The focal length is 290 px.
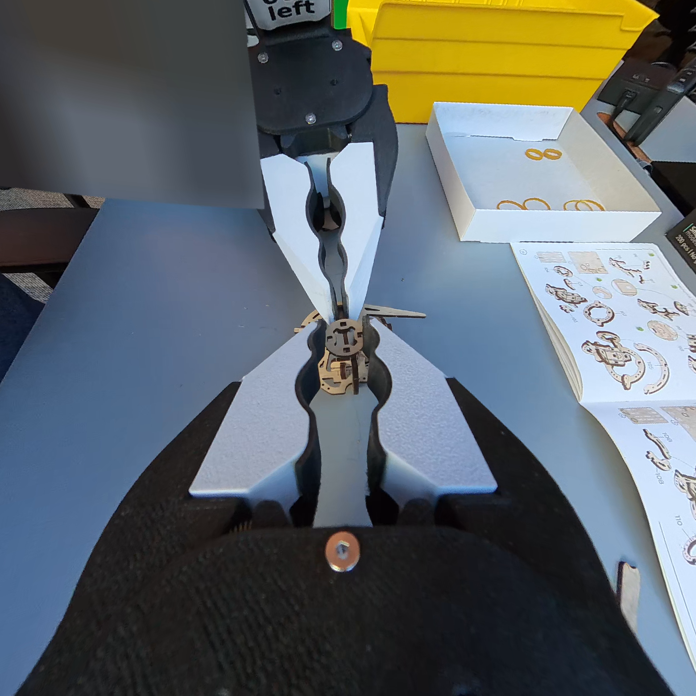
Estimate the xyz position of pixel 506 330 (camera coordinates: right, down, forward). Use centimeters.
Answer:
(12.3, -1.3, 22.7)

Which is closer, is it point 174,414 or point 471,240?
point 174,414

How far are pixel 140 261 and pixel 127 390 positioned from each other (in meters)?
0.115

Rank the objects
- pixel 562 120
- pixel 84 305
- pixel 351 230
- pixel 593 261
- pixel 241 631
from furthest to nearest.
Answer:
pixel 562 120 > pixel 593 261 > pixel 84 305 > pixel 351 230 > pixel 241 631

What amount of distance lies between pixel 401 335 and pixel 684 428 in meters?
0.185

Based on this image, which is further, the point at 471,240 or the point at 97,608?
the point at 471,240

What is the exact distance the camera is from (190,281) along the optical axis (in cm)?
23.2

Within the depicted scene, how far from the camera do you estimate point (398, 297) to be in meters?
0.236

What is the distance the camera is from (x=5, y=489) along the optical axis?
0.158 m

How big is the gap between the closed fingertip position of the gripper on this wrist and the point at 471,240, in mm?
185

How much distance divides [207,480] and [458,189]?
0.296 metres

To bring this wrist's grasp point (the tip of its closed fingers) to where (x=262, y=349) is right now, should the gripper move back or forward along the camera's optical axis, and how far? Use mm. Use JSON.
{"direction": "forward", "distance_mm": 54}

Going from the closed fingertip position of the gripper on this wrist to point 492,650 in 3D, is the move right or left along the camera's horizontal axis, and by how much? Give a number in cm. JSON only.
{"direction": "right", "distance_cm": 2.1}

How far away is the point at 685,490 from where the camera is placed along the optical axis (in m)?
0.164

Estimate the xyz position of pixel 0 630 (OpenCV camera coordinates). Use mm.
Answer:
(-157, 127, 132)

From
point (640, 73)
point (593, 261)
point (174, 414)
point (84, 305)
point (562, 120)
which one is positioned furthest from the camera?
point (640, 73)

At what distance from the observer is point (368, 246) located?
159 millimetres

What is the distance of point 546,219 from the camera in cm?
25.2

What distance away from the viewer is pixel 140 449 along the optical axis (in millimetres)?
171

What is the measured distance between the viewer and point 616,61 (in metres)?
0.321

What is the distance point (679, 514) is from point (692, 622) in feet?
0.159

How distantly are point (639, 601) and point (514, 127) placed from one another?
446 millimetres

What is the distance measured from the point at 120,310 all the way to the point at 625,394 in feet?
1.193

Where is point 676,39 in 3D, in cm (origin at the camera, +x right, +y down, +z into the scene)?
(167.2, -157.1, 148.6)

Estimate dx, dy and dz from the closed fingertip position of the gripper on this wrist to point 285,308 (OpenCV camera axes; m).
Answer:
(-0.047, -0.017, 0.072)

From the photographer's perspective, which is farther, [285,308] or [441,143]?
[441,143]

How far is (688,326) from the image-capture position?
0.743ft
